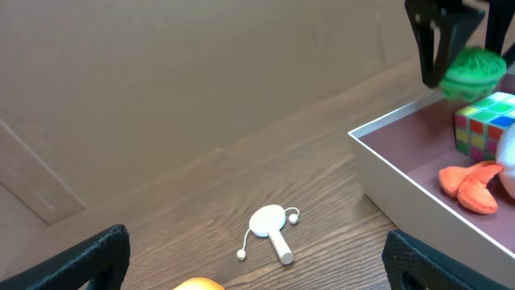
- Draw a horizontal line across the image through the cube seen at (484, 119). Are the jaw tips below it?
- yes
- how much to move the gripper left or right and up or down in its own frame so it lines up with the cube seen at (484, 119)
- right 23.8 cm, down 2.3 cm
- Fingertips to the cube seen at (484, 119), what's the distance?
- approx. 30.4 cm
